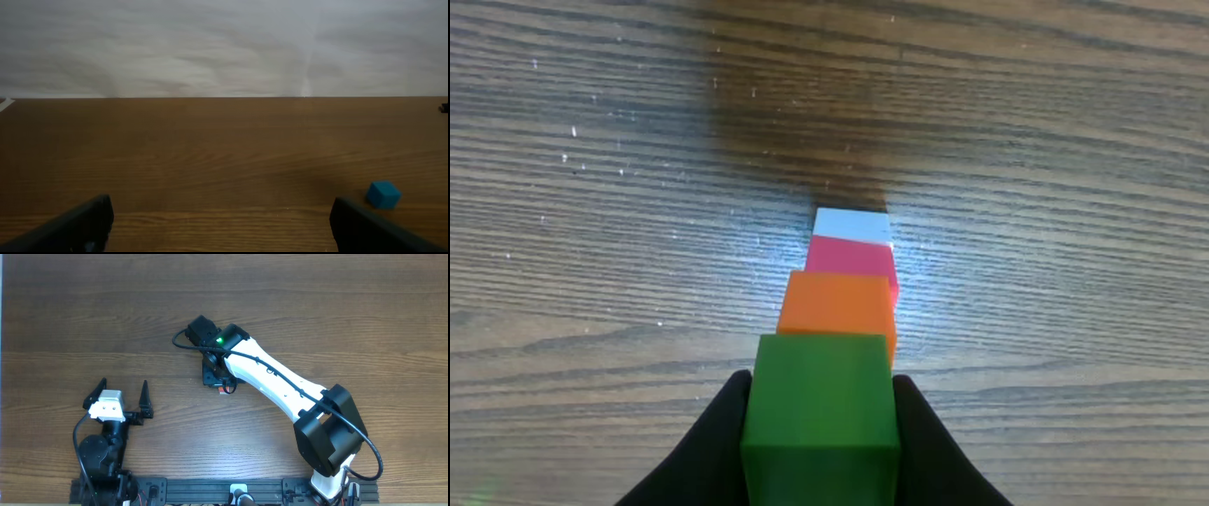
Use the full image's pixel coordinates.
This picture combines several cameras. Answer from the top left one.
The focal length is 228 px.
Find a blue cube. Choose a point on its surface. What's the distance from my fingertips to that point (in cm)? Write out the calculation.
Where the fingertips would meet: pixel (219, 210), depth: about 9.6 cm
Blue cube: pixel (384, 194), depth: about 30.3 cm
Ahead = object depth - fingertip depth = 30.3 - 9.6 = 20.7 cm
Right of the fingertips: about 22.3 cm
Down from the fingertips: about 5.5 cm
Total distance = sqrt(ahead^2 + right^2 + down^2) = sqrt(20.7^2 + 22.3^2 + 5.5^2) = 30.9 cm
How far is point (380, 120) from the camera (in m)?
0.537
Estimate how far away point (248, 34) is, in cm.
56.4
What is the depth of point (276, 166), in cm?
38.9
